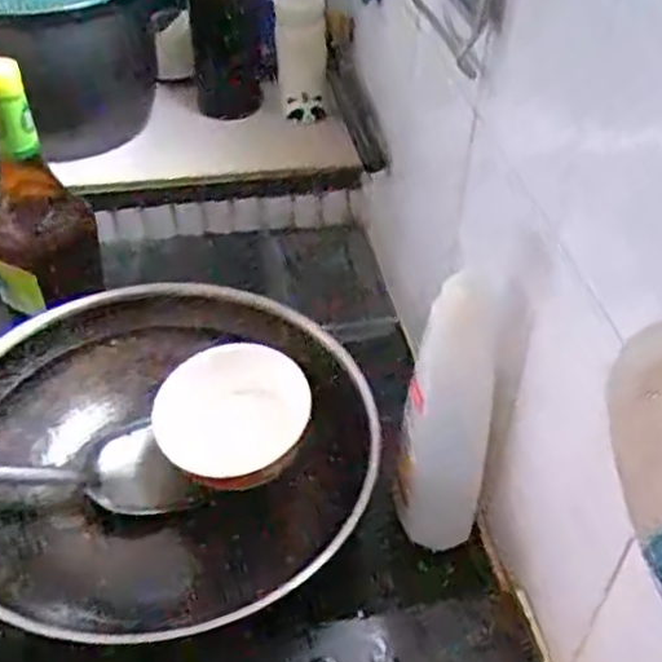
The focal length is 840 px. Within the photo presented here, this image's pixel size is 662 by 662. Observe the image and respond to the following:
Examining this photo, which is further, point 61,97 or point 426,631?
point 61,97

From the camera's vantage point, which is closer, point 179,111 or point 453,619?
point 453,619

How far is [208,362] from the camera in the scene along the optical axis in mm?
709

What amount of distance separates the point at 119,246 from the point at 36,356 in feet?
0.83

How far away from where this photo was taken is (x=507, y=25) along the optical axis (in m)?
0.60

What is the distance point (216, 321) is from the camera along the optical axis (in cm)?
73.2

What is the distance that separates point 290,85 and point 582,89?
36.3 centimetres

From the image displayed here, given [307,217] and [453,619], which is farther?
[307,217]

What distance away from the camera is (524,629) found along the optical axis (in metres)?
0.58

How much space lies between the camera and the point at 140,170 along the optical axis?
95.1cm

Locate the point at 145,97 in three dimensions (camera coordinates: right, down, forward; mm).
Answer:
(-215, -271, 967)

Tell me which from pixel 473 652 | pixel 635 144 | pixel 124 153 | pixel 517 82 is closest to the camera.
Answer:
pixel 473 652

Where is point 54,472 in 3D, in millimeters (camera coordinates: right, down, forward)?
(-213, 109, 648)

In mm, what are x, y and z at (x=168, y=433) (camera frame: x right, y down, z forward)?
(-139, 88, 718)

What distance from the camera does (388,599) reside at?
60.5 cm

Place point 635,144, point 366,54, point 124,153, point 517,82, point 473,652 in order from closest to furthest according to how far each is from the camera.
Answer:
point 473,652 → point 517,82 → point 635,144 → point 366,54 → point 124,153

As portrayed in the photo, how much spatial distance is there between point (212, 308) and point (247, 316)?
0.102ft

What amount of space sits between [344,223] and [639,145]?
1.088 ft

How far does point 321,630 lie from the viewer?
1.903 ft

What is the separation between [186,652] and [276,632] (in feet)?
0.20

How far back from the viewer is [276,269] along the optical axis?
0.97 metres

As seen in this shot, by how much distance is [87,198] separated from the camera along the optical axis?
84.0 centimetres

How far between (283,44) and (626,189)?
0.39 meters
